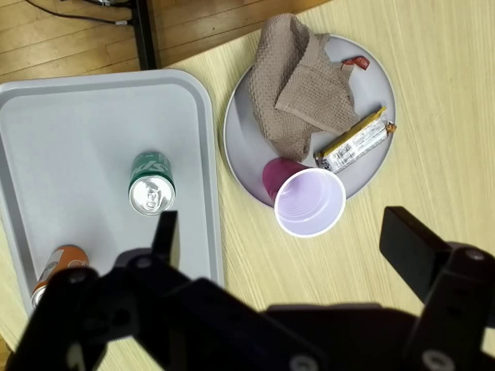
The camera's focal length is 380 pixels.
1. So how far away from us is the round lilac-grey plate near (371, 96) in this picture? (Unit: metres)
It's roughly 0.557 metres from the lens.
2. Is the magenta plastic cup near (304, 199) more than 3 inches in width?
Yes
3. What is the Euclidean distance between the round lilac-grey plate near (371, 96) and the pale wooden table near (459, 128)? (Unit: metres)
roughly 0.173 metres
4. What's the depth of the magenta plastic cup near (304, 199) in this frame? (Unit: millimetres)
Close to 540 millimetres.
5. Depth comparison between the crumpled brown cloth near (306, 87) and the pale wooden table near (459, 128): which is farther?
The pale wooden table.
